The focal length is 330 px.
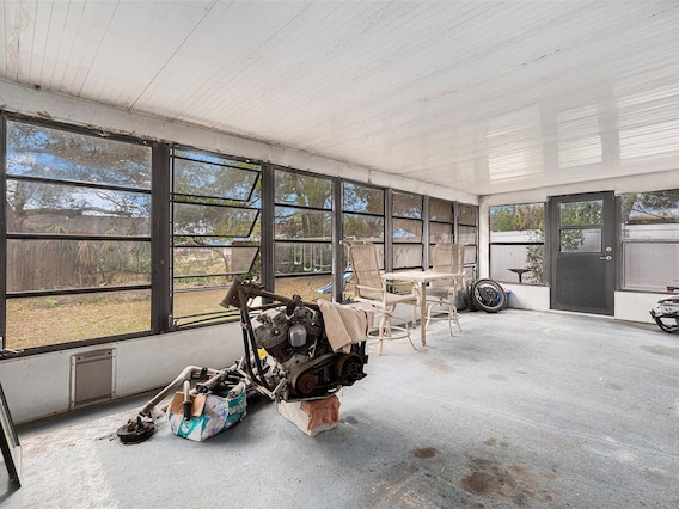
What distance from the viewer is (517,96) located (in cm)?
259

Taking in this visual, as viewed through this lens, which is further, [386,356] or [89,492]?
[386,356]

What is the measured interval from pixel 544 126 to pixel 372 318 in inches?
105

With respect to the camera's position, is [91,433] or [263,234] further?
[263,234]

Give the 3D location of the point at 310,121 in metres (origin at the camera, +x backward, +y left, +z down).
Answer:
(-3.21, 0.28, -1.30)

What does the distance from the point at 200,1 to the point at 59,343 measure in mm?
2595

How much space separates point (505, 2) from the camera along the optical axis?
1.57 metres

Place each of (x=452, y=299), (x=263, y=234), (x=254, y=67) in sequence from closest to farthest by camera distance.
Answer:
(x=254, y=67), (x=263, y=234), (x=452, y=299)

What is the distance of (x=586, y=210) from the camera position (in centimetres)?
594

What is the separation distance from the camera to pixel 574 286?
608 centimetres

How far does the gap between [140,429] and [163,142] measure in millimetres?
2396

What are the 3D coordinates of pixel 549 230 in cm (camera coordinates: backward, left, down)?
(-640, -422, -49)

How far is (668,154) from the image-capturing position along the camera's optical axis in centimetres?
414

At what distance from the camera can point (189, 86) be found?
8.31 feet

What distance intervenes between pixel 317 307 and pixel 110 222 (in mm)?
2007

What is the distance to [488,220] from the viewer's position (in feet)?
23.8

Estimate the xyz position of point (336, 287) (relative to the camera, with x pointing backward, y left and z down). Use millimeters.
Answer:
(-4510, 30, 451)

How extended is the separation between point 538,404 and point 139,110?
4137 millimetres

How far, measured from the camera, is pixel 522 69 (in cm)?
220

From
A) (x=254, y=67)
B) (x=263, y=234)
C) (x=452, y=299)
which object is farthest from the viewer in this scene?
(x=452, y=299)

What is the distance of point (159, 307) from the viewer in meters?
3.07

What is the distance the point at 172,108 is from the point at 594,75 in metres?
3.33

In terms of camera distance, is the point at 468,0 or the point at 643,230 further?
the point at 643,230
